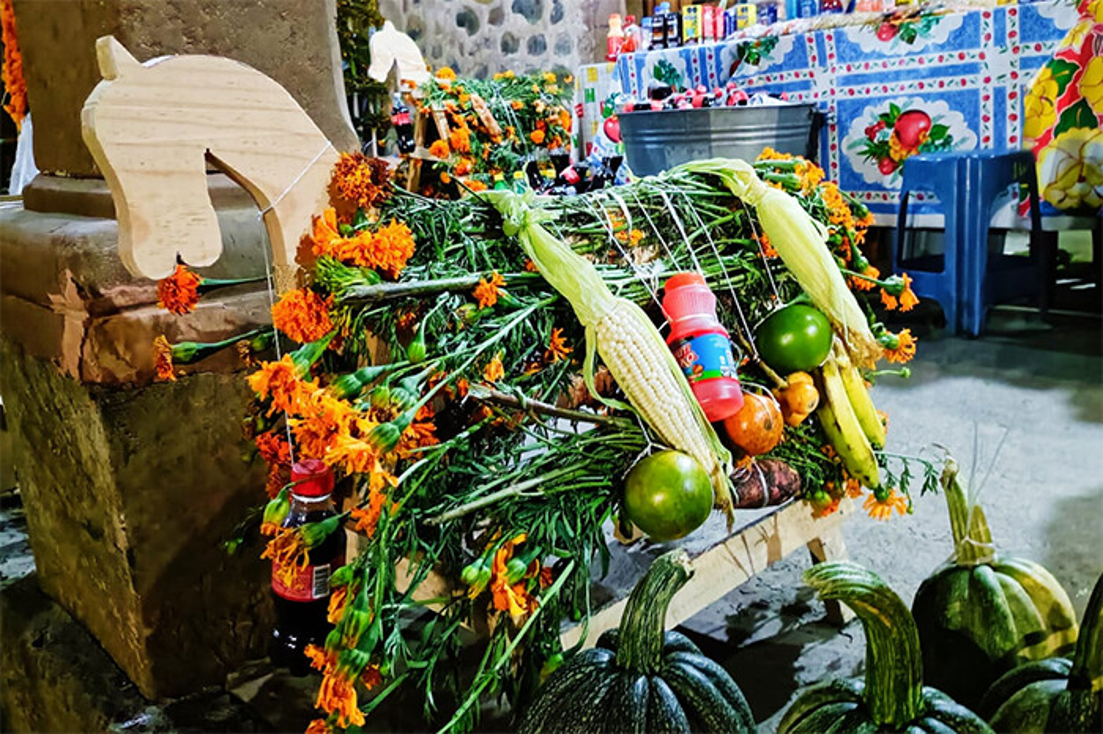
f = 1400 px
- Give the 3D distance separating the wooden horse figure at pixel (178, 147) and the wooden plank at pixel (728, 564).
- About 0.73 m
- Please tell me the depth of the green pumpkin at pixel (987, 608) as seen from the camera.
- About 1.43 m
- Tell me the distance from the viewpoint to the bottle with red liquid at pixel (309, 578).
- About 1.39 m
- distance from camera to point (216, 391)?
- About 1.65 m
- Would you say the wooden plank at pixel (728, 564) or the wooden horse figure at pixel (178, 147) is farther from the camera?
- The wooden plank
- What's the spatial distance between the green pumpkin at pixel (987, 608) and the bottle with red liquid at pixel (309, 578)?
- About 0.69 m
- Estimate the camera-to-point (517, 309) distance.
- About 1.40 m
